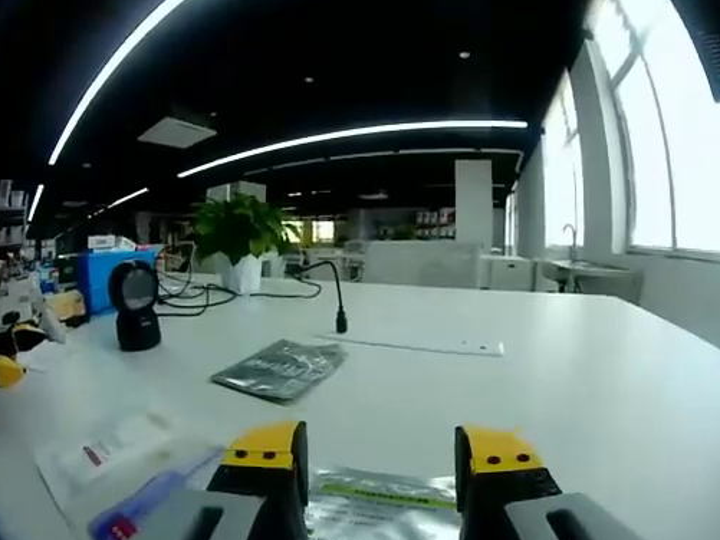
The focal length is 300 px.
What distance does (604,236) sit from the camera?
5.401 feet

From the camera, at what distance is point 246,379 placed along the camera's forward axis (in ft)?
1.023

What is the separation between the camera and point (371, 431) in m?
0.225

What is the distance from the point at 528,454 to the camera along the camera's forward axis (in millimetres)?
69

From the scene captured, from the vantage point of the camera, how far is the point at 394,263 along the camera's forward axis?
3.810ft

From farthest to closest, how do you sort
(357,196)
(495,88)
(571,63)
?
1. (357,196)
2. (495,88)
3. (571,63)

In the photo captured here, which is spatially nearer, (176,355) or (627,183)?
(176,355)

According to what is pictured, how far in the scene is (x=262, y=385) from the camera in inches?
11.79

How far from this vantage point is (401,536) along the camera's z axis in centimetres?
11.2

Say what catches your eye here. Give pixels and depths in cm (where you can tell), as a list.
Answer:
- potted plant [240, 236]: 85.1 cm
- white table [605, 401]: 21.2 cm
- gooseneck microphone [338, 300]
- black scanner [135, 308]: 37.5 cm
- blue box [97, 280]

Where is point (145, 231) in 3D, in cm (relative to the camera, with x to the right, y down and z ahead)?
(-433.4, -79.6, 499.4)

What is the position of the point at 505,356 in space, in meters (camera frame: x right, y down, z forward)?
(0.196, 0.119, 0.370)

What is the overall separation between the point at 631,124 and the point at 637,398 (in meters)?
2.072

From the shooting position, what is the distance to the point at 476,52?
2232 millimetres

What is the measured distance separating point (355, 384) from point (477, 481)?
26.4 centimetres

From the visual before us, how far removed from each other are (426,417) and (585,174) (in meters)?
2.660

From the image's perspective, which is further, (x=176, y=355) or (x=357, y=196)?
(x=357, y=196)

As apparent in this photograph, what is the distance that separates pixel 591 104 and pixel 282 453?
2764 mm
